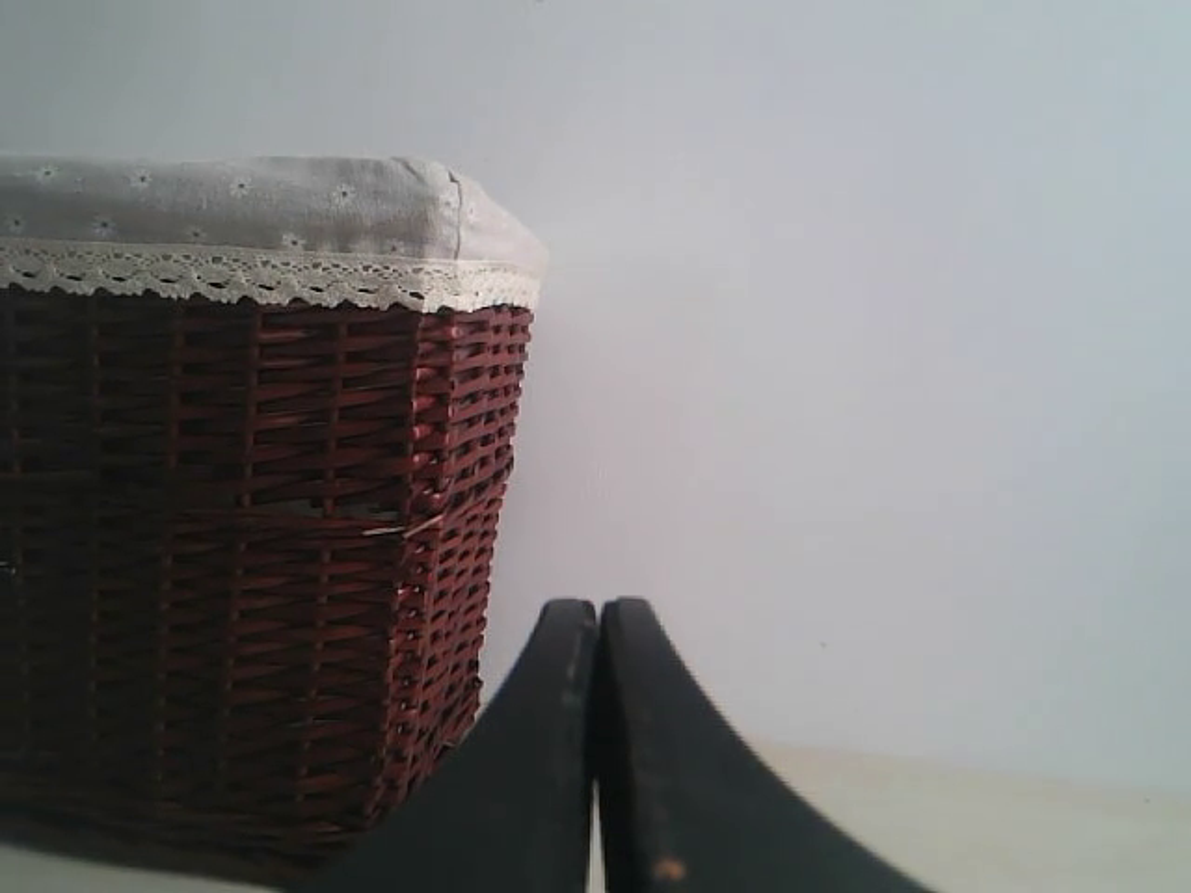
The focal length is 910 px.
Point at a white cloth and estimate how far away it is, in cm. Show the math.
Location: (270, 231)
Edges: (268, 301), (275, 158)
Size in the image = sqrt((275 - 268)^2 + (301 - 158)^2) = 143 px
True size ≈ 6.5 cm
Depth = focal length * true size / size in the image = 910 * 6.5 / 143 = 41.4 cm
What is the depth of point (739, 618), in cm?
67.4
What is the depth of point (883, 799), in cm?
62.1
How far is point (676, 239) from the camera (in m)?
0.628
